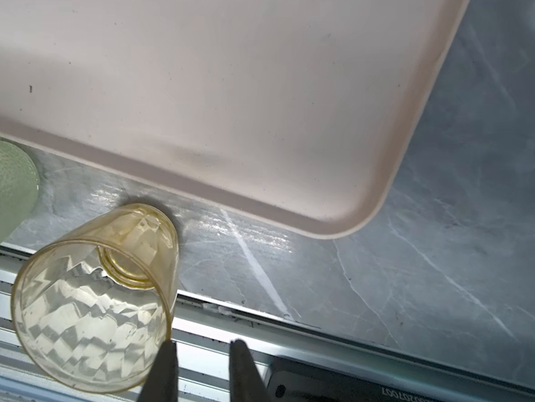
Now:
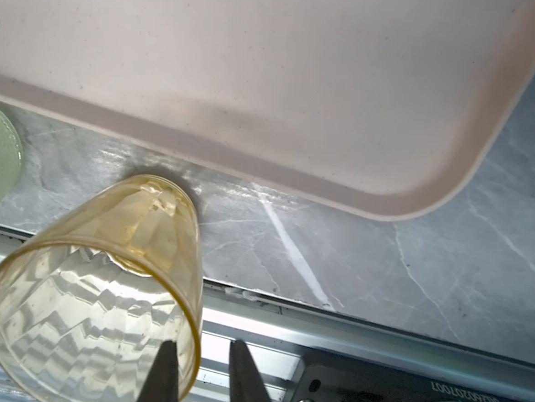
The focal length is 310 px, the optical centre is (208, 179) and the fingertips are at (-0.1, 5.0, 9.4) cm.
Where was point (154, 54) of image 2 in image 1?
[145, 112]
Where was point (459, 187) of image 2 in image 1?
[377, 208]
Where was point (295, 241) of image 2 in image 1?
[258, 258]
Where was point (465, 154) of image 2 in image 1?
[378, 183]
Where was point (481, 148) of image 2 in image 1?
[389, 177]
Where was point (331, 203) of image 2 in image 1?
[283, 226]
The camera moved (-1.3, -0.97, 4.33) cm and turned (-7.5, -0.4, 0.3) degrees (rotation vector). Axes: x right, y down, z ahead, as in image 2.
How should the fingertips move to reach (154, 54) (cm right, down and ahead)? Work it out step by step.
In image 1: (145, 112)
Lens distortion: small, but non-square pixels can throw off triangulation
Depth ≈ 14.1 cm
Right of the camera ≈ -2.5 cm
Down from the camera ≈ -5.3 cm
Offset = (right, down, depth) - fingertips = (-2.5, -5.3, 14.1) - (-0.1, 5.0, 9.4) = (-2.4, -10.3, 4.7) cm
If I closed now, would that point be between the fingertips? no
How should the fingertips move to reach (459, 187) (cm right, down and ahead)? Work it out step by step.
In image 1: (377, 208)
Lens distortion: small
Without the rotation = (377, 208) rotated by (7.5, 0.4, -0.3) degrees = (379, 166)
Parallax in x = 379 - 459 = -80 px
Pixels from centre = 379 - 208 = 171 px
Depth = (focal length · move right - pixels from centre · move ahead) / parallax = (310 · (-1.3) - 171 · 4.33) / (-80) = (-403 - 740.43) / (-80) = -1143.43 / (-80) = 14.3 cm
Right of the camera = (x - centre x) · depth / focal length = (459 - 208) · 14.3 / 310 = 11.6 cm
Down from the camera = (y - centre y) · depth / focal length = (187 - 179) · 14.3 / 310 = 0.4 cm
Offset = (right, down, depth) - fingertips = (11.6, 0.4, 14.3) - (-0.1, 5.0, 9.4) = (11.7, -4.6, 4.9) cm
If I closed now, would that point be between the fingertips? no
